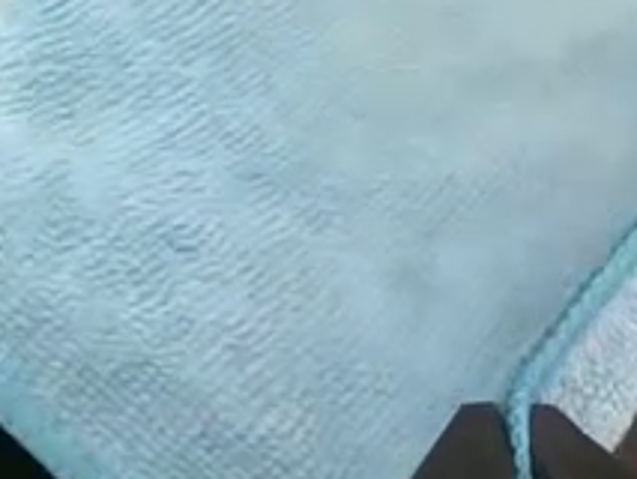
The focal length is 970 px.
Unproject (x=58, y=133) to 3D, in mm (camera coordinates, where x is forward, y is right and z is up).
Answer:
(171, -43, 18)

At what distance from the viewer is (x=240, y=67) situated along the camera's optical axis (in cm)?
19.0

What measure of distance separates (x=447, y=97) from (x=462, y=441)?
123 millimetres

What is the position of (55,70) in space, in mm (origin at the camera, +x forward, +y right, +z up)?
(175, -45, 29)

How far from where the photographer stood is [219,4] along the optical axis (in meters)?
0.193

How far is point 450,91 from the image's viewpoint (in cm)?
20.5

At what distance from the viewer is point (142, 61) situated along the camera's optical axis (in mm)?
182

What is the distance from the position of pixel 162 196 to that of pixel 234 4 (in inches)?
1.75

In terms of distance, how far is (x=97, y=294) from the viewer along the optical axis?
0.162 meters

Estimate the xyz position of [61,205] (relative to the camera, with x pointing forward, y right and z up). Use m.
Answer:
(0.166, -0.042, 0.006)

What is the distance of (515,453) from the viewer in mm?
90

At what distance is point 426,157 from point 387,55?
2.4 centimetres

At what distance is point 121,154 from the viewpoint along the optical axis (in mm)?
174

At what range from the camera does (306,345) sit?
17.2 centimetres

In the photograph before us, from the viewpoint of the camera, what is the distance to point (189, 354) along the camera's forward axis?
16.4cm
